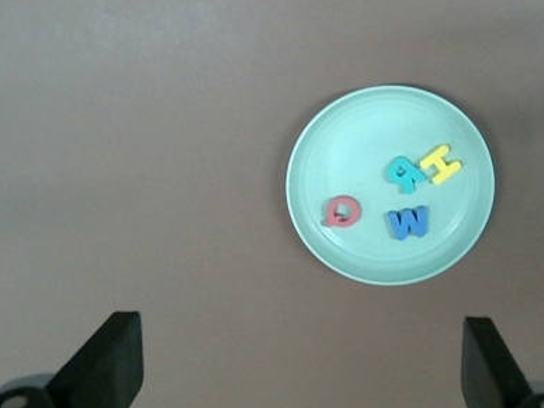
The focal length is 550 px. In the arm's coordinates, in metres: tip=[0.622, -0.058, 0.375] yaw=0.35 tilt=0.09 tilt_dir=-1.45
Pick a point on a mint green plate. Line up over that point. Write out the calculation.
Mint green plate: pixel (343, 152)
Spot straight below the gripper: (334, 135)
Gap right in the picture ~ 0.008 m
Gap up in the picture ~ -0.018 m
Picture right, in the arm's axes = (cos(yaw), sin(yaw)) = (cos(0.35), sin(0.35)) = (0.939, 0.343)
Picture up, in the arm's axes = (-sin(yaw), cos(yaw)) = (-0.343, 0.939)
Move = gap right * picture right + gap up * picture up = 0.008 * (0.939, 0.343) + (-0.018) * (-0.343, 0.939) = (0.014, -0.014) m
Target = tip + move = (0.622, -0.058) + (0.014, -0.014) = (0.636, -0.072) m
Length of the move = sqrt(0.014**2 + (-0.014)**2) = 0.01980 m
Lined up already (within 0.02 m)? 0.01980 < 0.02, so yes
